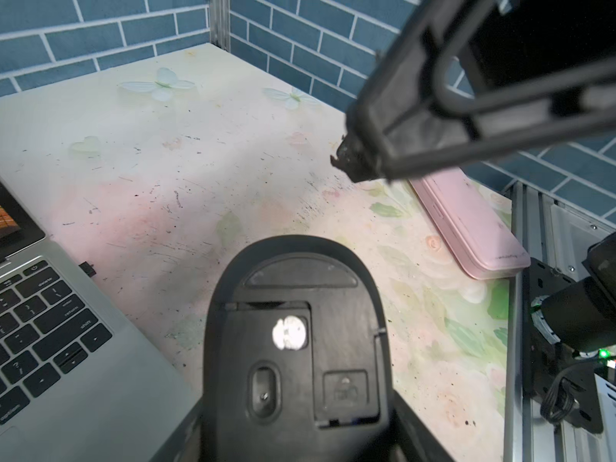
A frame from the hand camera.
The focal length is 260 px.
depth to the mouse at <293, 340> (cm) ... 6
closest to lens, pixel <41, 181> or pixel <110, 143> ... pixel <41, 181>
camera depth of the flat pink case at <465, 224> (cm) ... 35
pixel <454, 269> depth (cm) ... 34
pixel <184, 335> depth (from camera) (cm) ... 21
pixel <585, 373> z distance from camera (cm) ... 27
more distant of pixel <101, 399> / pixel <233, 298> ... pixel <101, 399>
